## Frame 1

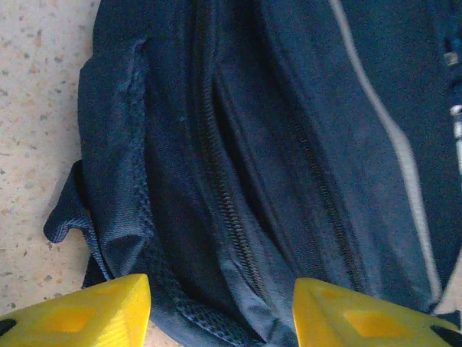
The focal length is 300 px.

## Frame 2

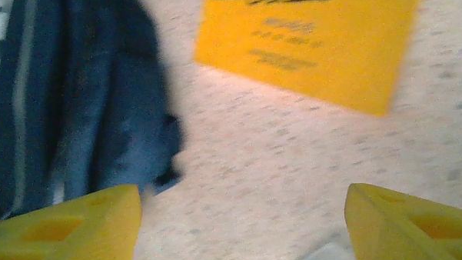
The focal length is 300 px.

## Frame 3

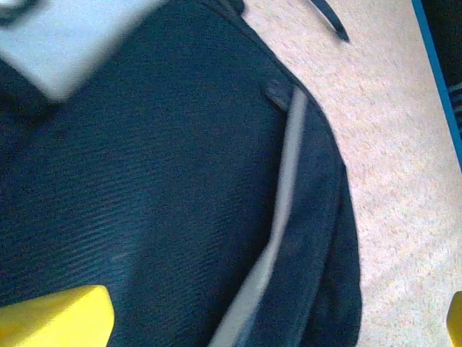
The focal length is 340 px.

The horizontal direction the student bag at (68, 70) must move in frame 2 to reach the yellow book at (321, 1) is right.
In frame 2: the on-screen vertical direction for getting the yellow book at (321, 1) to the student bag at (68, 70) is down
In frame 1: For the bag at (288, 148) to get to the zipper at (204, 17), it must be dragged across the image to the left.
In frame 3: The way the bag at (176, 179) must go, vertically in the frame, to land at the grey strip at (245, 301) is down.
